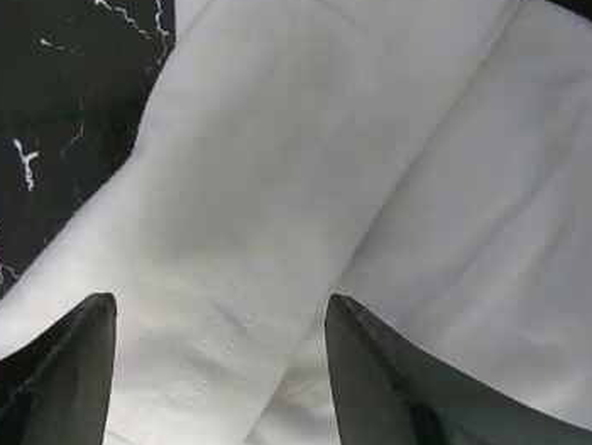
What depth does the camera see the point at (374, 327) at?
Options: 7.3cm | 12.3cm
12.3cm

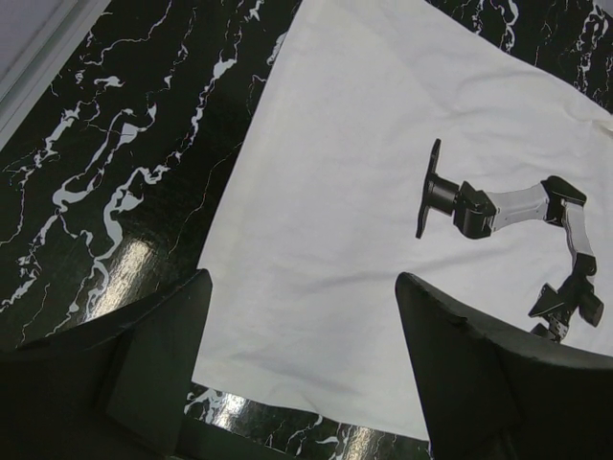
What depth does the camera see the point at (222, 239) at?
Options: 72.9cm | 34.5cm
34.5cm

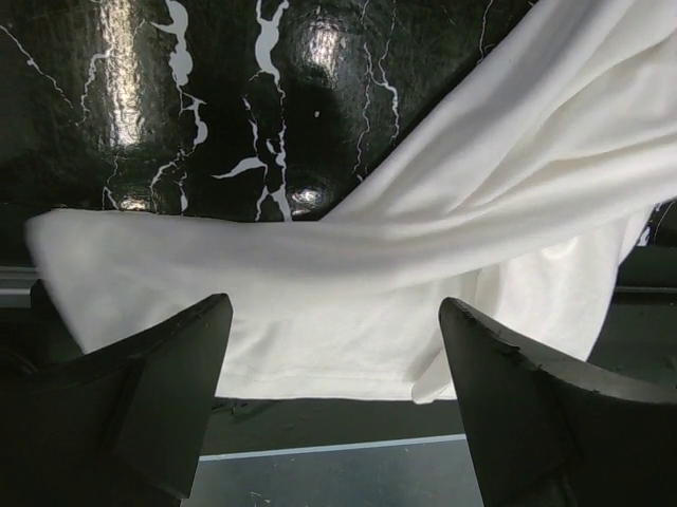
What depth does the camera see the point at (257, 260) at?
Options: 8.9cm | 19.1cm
19.1cm

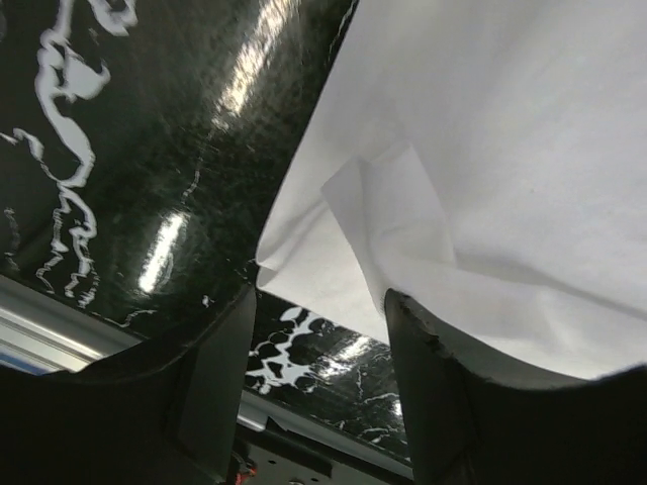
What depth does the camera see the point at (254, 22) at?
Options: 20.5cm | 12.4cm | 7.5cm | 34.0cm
12.4cm

